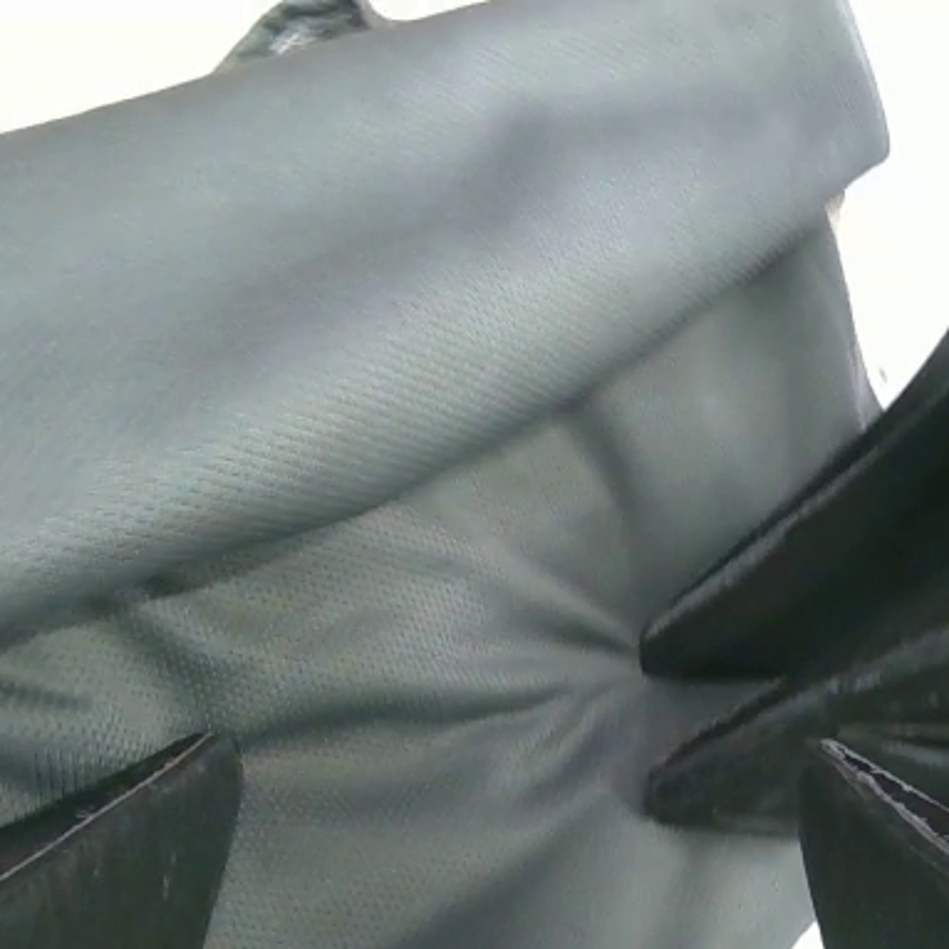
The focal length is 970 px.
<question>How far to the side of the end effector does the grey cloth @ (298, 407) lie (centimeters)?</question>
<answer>Roughly 2.8 centimeters to the left for the grey cloth @ (298, 407).</answer>
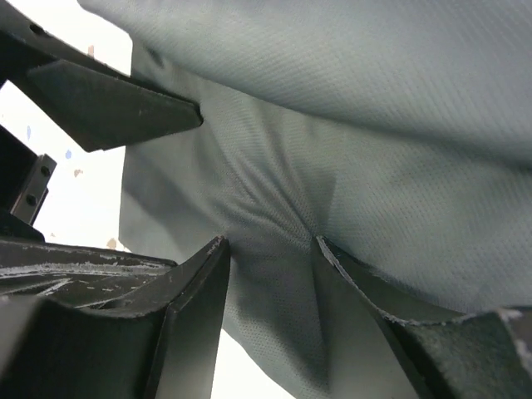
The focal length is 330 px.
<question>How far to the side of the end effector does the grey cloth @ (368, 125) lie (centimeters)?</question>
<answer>Roughly 3.1 centimeters to the right for the grey cloth @ (368, 125).</answer>
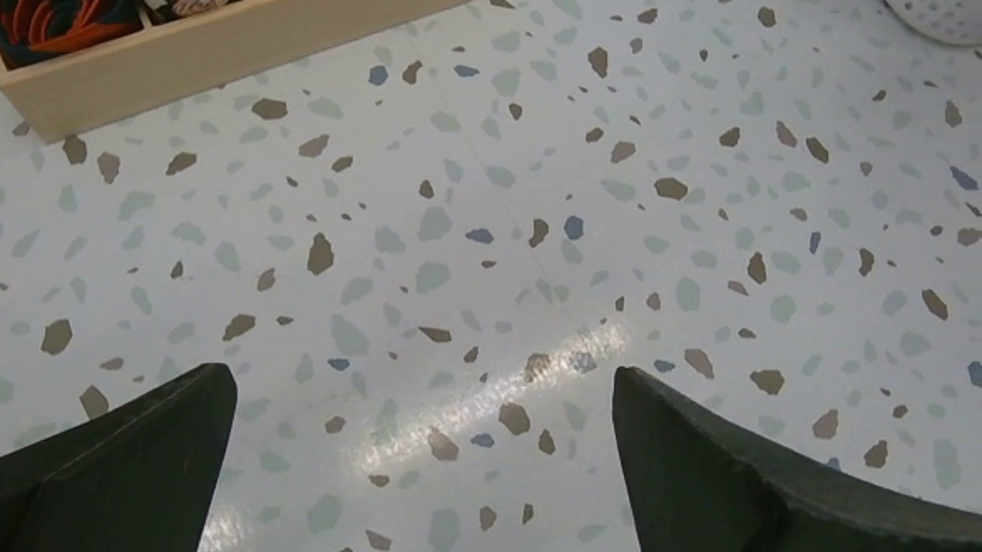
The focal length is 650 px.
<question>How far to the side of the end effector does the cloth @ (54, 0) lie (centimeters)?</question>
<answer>Roughly 21.4 centimeters to the left for the cloth @ (54, 0).</answer>
